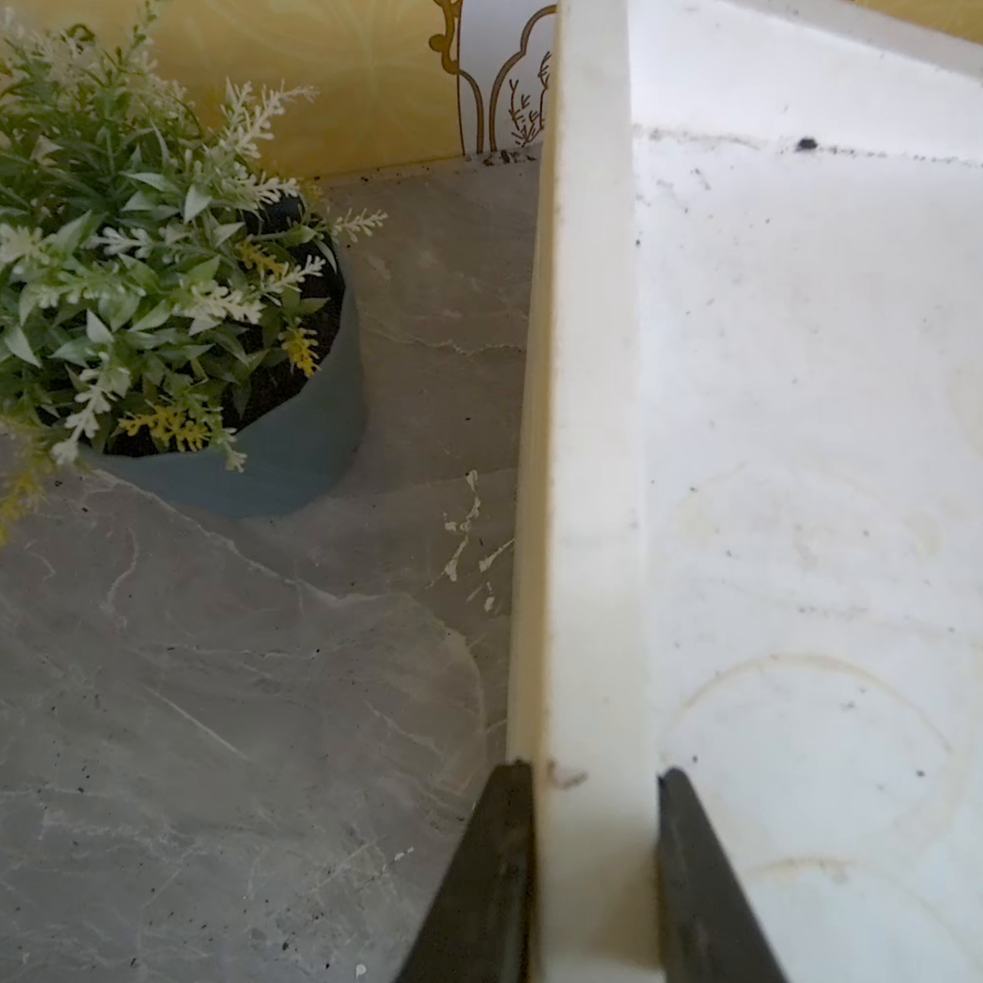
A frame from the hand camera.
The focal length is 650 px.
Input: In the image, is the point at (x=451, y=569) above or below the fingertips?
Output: above
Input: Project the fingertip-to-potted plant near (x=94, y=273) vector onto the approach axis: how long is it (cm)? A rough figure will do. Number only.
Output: 12
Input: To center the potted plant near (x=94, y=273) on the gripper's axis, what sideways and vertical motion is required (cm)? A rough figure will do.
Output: left 14, up 4
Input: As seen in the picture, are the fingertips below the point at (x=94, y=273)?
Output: yes
